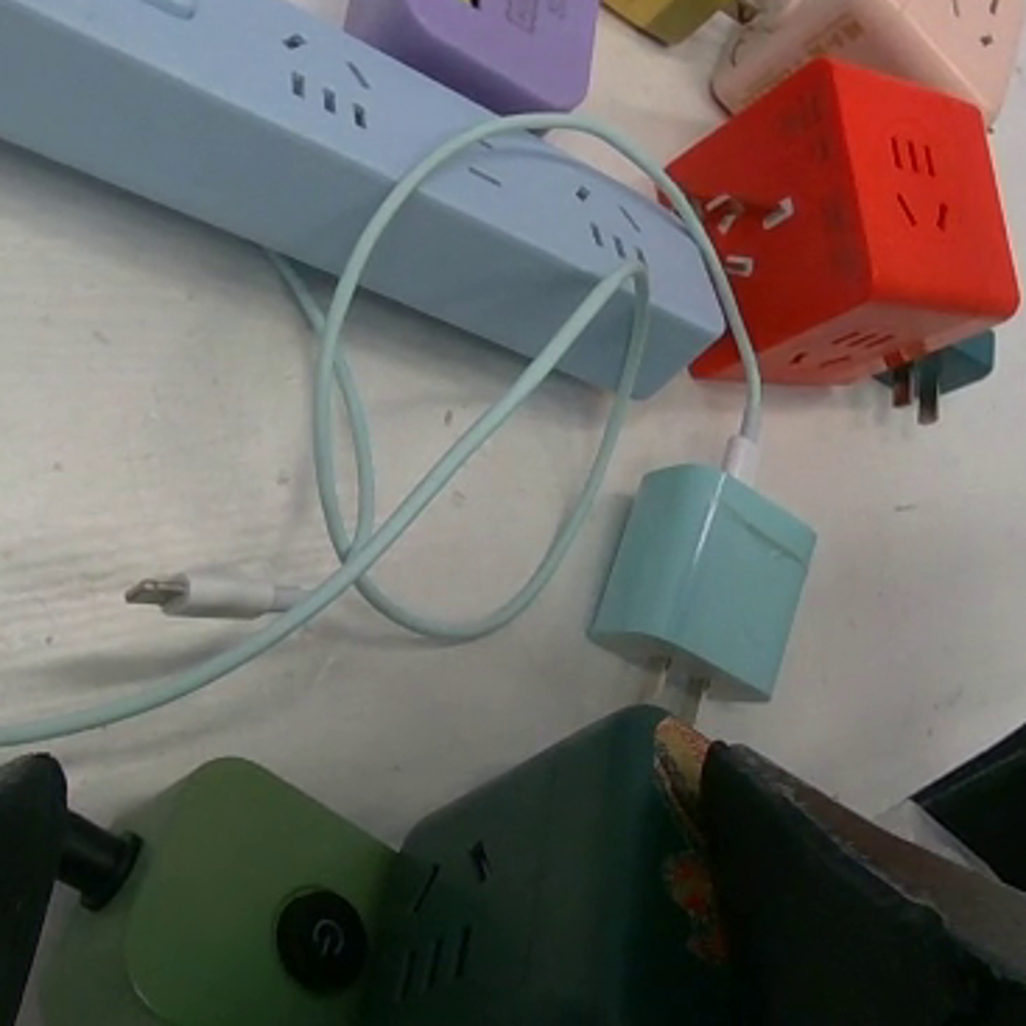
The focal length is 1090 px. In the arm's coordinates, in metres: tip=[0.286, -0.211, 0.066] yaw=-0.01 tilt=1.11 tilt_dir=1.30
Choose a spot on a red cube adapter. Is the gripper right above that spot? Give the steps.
Red cube adapter: pixel (851, 205)
Spot straight below the gripper: (289, 779)
Error right in the picture ≈ 0.120 m
Error up in the picture ≈ 0.127 m
Picture right, in the arm's axes = (cos(yaw), sin(yaw)) = (cos(-0.01), sin(-0.01)) = (1.000, -0.010)
Picture up, in the arm's axes = (-sin(yaw), cos(yaw)) = (0.010, 1.000)
Move = error right × picture right + error up × picture up = 0.120 × (1.000, -0.010) + 0.127 × (0.010, 1.000) = (0.121, 0.126) m
Goal = tip + move = (0.286, -0.211) + (0.121, 0.126) = (0.407, -0.085) m
Length of the move = √(0.121² + 0.126²) = 0.175 m
Lined up (within 0.02 m)? 0.175 ≥ 0.02, so no
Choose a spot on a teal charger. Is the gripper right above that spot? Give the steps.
Teal charger: pixel (714, 563)
Spot straight below the gripper: (289, 779)
Error right in the picture ≈ 0.100 m
Error up in the picture ≈ 0.048 m
Picture right, in the arm's axes = (cos(yaw), sin(yaw)) = (cos(-0.01), sin(-0.01)) = (1.000, -0.010)
Picture up, in the arm's axes = (-sin(yaw), cos(yaw)) = (0.010, 1.000)
Move = error right × picture right + error up × picture up = 0.100 × (1.000, -0.010) + 0.048 × (0.010, 1.000) = (0.100, 0.047) m
Goal = tip + move = (0.286, -0.211) + (0.100, 0.047) = (0.386, -0.164) m
Length of the move = √(0.100² + 0.047²) = 0.110 m
Lined up (within 0.02 m)? 0.110 ≥ 0.02, so no
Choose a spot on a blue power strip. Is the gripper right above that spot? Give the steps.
Blue power strip: pixel (99, 46)
Spot straight below the gripper: (289, 779)
Error right in the picture ≈ -0.040 m
Error up in the picture ≈ 0.114 m
Picture right, in the arm's axes = (cos(yaw), sin(yaw)) = (cos(-0.01), sin(-0.01)) = (1.000, -0.010)
Picture up, in the arm's axes = (-sin(yaw), cos(yaw)) = (0.010, 1.000)
Move = error right × picture right + error up × picture up = -0.040 × (1.000, -0.010) + 0.114 × (0.010, 1.000) = (-0.039, 0.114) m
Goal = tip + move = (0.286, -0.211) + (-0.039, 0.114) = (0.247, -0.097) m
Length of the move = √((-0.039)² + 0.114²) = 0.120 m
Lined up (within 0.02 m)? 0.120 ≥ 0.02, so no
